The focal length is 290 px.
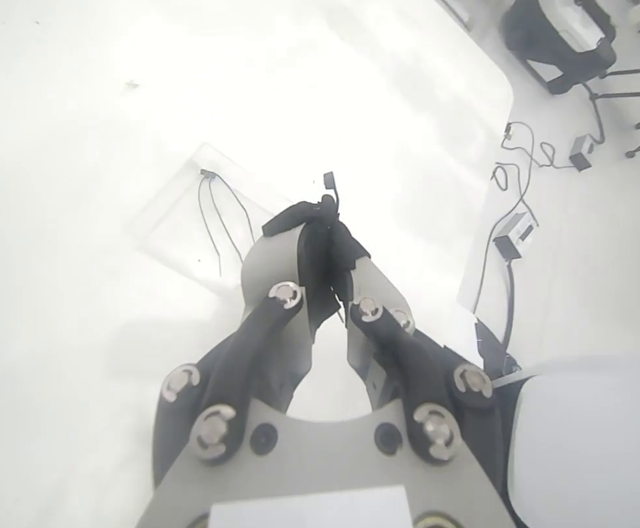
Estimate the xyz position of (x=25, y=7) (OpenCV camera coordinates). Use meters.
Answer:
(-0.245, -0.215, 0.231)

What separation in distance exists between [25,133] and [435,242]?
15.97 inches

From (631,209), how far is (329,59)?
2.796 meters

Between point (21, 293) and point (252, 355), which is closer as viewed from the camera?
point (252, 355)

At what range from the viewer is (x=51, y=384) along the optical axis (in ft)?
0.701

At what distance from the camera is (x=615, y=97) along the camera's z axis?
2089mm

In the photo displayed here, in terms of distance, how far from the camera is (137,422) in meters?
0.228

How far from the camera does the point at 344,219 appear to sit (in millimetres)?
319

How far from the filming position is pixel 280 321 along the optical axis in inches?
3.23

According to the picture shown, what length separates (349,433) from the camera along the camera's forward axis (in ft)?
0.214

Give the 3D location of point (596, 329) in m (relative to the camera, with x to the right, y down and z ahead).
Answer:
(1.550, 0.353, 1.603)

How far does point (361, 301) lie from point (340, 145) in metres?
0.288

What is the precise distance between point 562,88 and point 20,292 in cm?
268.4

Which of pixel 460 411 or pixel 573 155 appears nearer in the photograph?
pixel 460 411

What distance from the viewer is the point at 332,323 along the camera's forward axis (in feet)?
0.974

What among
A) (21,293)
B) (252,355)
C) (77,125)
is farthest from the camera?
(77,125)

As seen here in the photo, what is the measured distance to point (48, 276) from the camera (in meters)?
0.219

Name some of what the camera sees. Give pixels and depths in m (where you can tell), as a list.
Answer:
- sheet (173,204): 0.255 m
- thin black zip tie (329,177)
